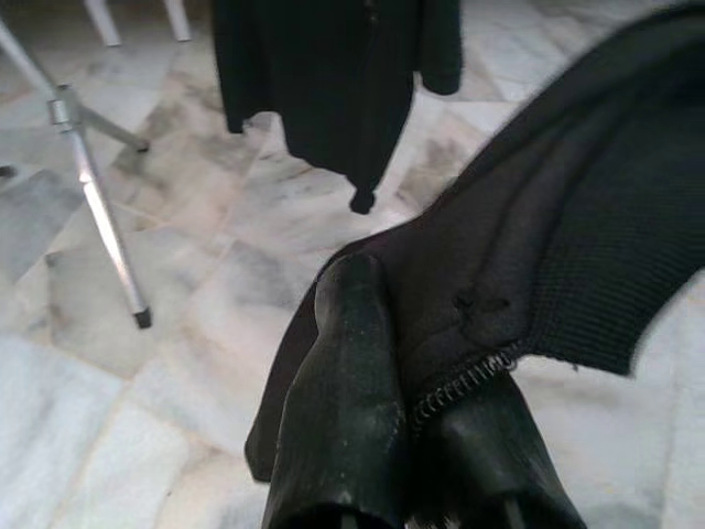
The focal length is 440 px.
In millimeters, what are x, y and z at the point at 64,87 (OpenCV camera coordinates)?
(-423, -267, 649)

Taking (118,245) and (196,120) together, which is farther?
(196,120)

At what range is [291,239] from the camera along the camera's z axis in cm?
87.4

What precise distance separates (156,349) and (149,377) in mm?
47

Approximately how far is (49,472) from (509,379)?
79.4 centimetres

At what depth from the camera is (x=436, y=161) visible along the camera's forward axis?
1007 mm

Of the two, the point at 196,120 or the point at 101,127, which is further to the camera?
the point at 196,120

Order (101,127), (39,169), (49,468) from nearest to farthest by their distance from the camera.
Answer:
(49,468) → (101,127) → (39,169)

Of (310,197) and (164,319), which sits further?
(310,197)

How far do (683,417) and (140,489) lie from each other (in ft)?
2.870

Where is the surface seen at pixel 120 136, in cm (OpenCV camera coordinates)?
(-43.7, -25.1, 83.4)

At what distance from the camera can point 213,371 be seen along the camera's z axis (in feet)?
2.404

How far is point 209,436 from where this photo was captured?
686 mm

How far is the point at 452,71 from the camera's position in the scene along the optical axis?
451 mm

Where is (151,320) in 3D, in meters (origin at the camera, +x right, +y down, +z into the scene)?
(-0.349, 0.090, 0.772)

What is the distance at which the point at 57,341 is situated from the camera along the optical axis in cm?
74.4

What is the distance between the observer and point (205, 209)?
2.931ft

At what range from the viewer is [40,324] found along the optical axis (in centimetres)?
75.8

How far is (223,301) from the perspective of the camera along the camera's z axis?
2.624 ft

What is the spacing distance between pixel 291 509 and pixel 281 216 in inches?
33.91

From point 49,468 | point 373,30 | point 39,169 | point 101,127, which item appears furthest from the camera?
point 39,169

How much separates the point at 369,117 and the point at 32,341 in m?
0.665

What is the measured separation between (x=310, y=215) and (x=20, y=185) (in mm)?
594
